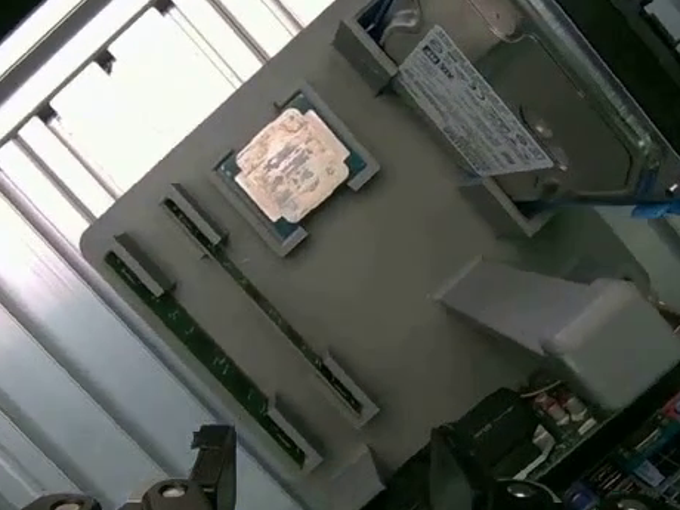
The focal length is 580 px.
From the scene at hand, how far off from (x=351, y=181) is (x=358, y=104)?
0.039 meters

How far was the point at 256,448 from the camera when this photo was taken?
0.302 metres

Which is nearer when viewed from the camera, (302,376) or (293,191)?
(293,191)

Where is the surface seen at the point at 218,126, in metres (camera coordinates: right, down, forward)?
(-0.060, -0.063, 0.281)

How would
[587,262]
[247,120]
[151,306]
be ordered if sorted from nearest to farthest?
1. [151,306]
2. [247,120]
3. [587,262]

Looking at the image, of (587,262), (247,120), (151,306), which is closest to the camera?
(151,306)

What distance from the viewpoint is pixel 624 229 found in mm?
312

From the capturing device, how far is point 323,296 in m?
0.291

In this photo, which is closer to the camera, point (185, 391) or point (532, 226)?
point (532, 226)

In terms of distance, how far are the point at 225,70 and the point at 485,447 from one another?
212 mm

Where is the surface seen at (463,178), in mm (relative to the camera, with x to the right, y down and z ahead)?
(61, -38, 293)

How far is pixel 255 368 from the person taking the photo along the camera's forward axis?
291 millimetres

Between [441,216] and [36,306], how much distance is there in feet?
0.688

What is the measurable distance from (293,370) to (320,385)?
0.024m

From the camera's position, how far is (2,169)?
27.9 cm

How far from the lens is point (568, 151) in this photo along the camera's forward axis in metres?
0.186

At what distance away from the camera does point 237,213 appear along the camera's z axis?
28.3 centimetres

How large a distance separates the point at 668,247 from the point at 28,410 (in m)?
0.345

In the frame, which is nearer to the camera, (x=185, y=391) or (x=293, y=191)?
(x=293, y=191)

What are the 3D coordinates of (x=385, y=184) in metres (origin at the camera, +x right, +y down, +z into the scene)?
(0.022, -0.035, 0.289)

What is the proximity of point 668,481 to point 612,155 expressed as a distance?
0.176 meters

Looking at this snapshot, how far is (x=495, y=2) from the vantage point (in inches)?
6.18

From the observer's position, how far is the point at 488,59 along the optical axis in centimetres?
18.3
